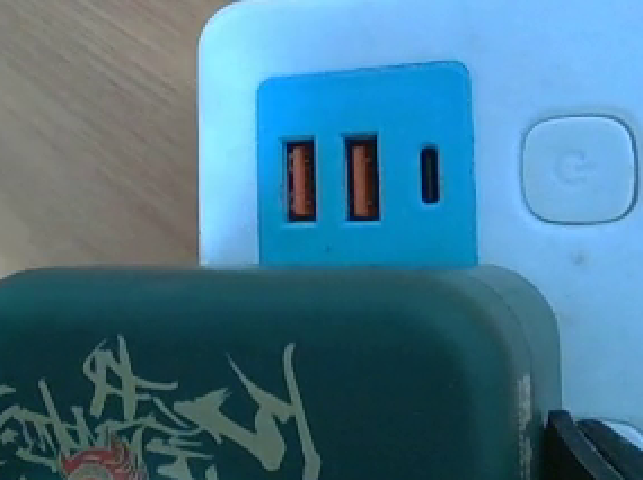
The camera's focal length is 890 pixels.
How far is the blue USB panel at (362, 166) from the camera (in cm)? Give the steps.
True span ≈ 3.3 cm
Endpoints: (258, 169), (472, 163)
Span in the image = sqrt((472 - 258)^2 + (169 - 163)^2) = 214 px
Depth = focal length * true span / span in the image = 890 * 3.3 / 214 = 13.7 cm
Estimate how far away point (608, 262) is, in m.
0.121
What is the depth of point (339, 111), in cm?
13.7
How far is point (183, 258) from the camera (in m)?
0.178
